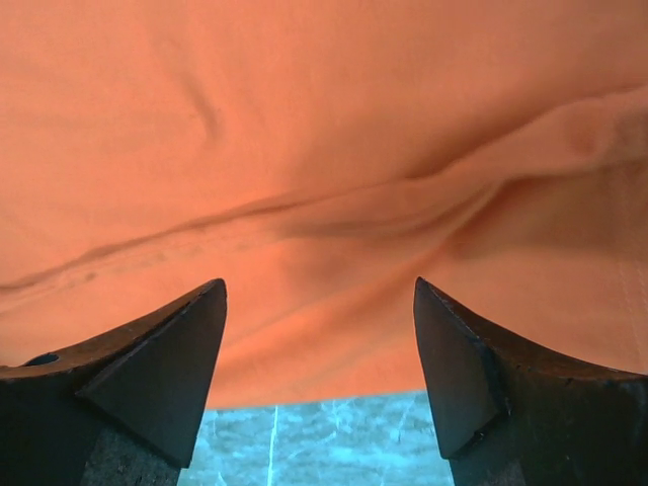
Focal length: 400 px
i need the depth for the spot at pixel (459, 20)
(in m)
0.138 metres
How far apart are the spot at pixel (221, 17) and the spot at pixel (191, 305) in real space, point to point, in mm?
113 millimetres
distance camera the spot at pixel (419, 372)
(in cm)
20.9 centimetres
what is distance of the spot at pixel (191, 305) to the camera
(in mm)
114 millimetres
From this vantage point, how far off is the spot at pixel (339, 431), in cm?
24.3 centimetres
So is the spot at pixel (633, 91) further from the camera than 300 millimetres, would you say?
no
